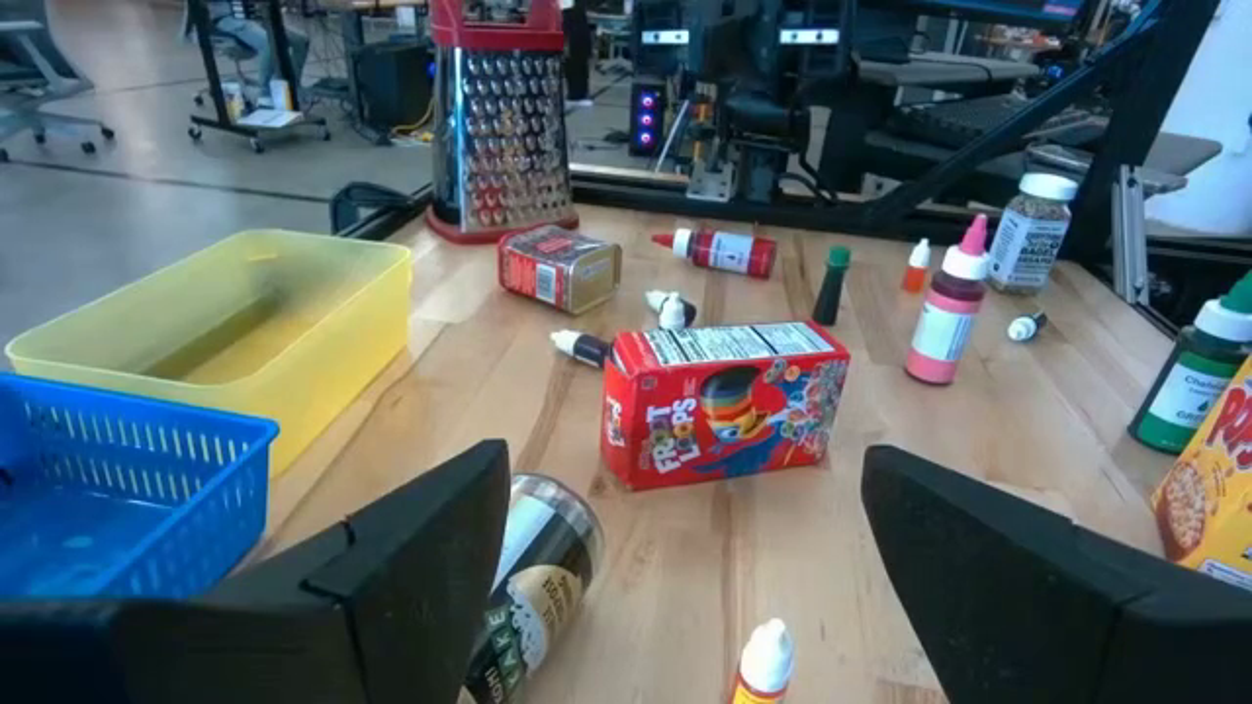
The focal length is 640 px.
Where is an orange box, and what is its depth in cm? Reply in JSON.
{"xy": [1202, 499], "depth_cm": 28.7}
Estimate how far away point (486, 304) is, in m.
0.429
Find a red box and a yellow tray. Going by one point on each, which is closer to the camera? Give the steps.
Red box: at (718, 392), depth ≈ 29.6 cm
Yellow tray: at (259, 331), depth ≈ 39.3 cm
Comparison: 29.6 < 39.3
Closer: red box
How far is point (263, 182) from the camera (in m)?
2.293
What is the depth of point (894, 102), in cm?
72.0
